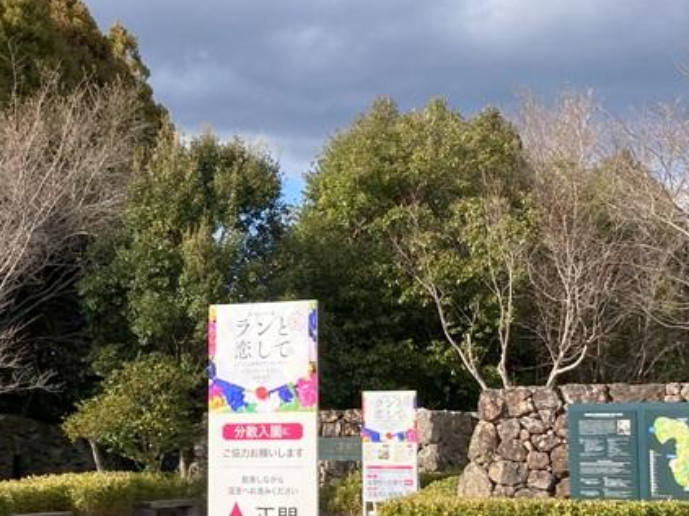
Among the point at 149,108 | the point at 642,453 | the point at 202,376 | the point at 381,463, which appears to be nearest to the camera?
the point at 642,453

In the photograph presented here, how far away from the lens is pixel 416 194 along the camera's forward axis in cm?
3209

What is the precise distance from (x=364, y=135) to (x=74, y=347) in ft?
32.0

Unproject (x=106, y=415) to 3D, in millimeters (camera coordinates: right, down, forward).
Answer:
(-5002, 3322, 25467)

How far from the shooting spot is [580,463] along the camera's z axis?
17.5 metres

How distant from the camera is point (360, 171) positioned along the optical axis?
3210 centimetres

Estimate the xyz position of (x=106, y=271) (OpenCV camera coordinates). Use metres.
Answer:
(-5.31, 0.29, 27.19)

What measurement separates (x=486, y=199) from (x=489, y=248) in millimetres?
1571

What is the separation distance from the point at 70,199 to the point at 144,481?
24.0 ft

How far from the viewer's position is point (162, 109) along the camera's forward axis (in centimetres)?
4271

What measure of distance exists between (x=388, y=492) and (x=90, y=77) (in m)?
21.9

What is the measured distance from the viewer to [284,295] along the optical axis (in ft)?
92.0

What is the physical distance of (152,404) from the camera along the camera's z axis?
2588cm

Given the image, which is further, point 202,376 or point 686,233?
point 202,376

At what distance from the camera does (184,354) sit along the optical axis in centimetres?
2724

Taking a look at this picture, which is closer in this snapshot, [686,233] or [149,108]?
[686,233]

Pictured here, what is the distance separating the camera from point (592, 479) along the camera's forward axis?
1736 cm

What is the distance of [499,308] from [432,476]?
18.3 feet

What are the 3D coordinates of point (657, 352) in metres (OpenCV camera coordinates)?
(7.85, 2.42, 31.91)

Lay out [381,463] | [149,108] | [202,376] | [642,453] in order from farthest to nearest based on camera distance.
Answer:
1. [149,108]
2. [202,376]
3. [381,463]
4. [642,453]

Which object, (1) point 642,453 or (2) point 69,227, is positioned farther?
(2) point 69,227

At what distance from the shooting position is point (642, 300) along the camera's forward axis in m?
29.4

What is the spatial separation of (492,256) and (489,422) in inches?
335
